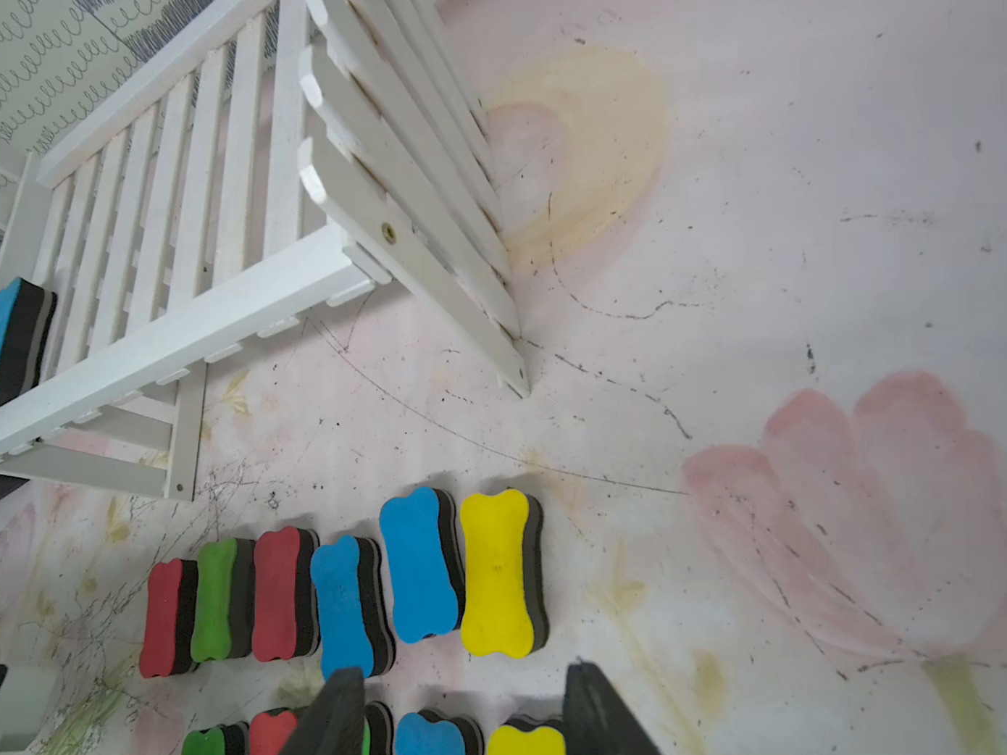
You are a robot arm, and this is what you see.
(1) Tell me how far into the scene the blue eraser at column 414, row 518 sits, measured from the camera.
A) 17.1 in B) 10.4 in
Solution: B
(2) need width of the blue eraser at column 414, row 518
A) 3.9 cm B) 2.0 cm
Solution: A
